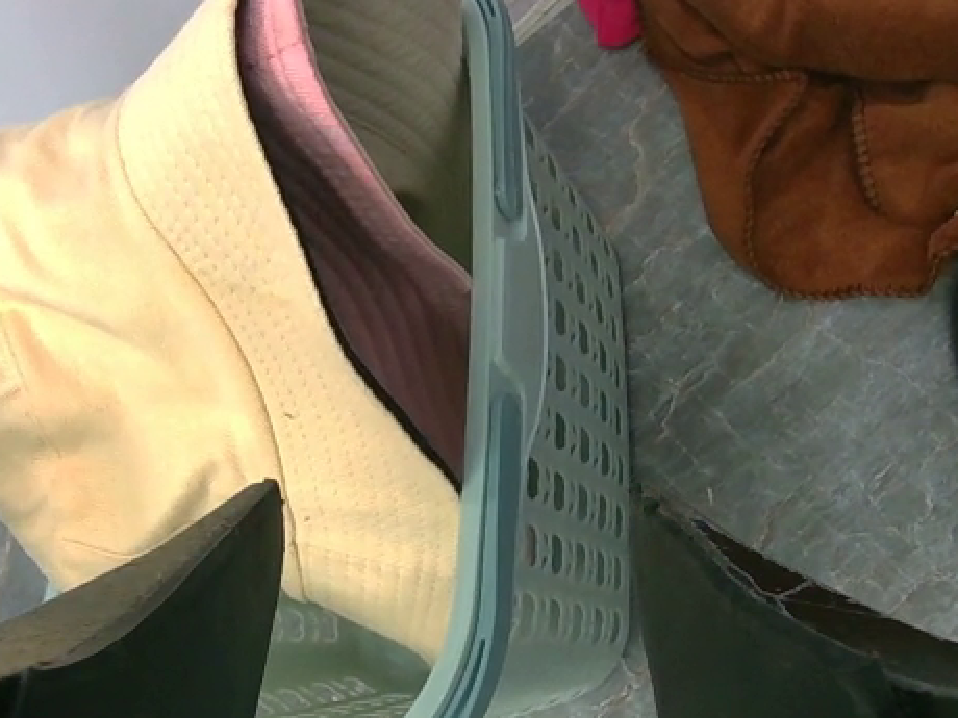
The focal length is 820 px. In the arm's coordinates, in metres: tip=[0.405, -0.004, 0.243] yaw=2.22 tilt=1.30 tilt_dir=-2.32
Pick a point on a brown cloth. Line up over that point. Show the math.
Brown cloth: pixel (869, 71)
Going straight down, the gripper lands at: (758, 624)
Offset right in the image ≈ 0.082 m
Offset up in the image ≈ 0.206 m
Image right, in the arm's axes = (cos(yaw), sin(yaw)) = (cos(2.22), sin(2.22)) = (-0.605, 0.797)
Image up, in the arm's axes = (-sin(yaw), cos(yaw)) = (-0.797, -0.605)
Move = offset right * image right + offset up * image up = 0.082 * (-0.605, 0.797) + 0.206 * (-0.797, -0.605) = (-0.214, -0.059) m
Goal = tip + move = (0.405, -0.004) + (-0.214, -0.059) = (0.191, -0.063) m
Distance to move = sqrt((-0.214)^2 + (-0.059)^2) = 0.222 m
Lined up to begin with (within 0.02 m)? 0.222 >= 0.02, so no
